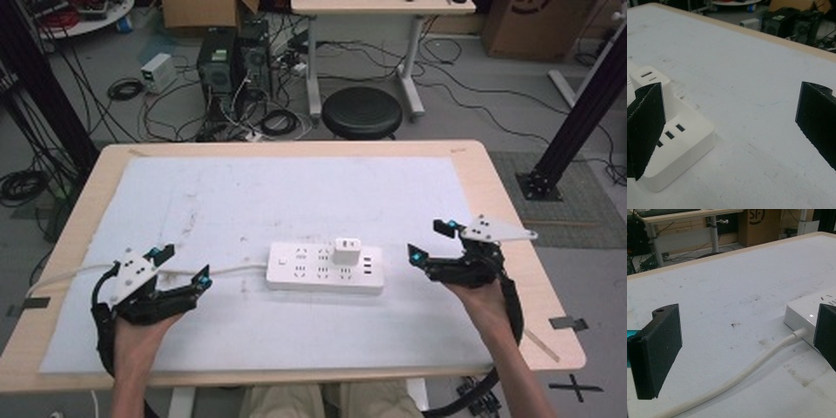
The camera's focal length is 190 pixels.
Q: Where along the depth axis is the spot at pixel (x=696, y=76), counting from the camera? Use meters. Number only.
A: 0.33
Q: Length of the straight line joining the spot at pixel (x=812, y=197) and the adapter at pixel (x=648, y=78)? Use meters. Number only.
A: 0.20
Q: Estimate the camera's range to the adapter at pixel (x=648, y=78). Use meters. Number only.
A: 0.19
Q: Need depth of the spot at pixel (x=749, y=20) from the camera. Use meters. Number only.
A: 2.20
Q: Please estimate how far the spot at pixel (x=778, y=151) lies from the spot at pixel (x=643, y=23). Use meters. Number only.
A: 0.50
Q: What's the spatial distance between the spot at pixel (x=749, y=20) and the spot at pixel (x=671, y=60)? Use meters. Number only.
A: 2.06
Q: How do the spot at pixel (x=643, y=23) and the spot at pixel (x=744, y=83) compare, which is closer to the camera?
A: spot at pixel (x=744, y=83)
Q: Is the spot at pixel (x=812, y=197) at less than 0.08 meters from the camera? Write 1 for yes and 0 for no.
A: 0
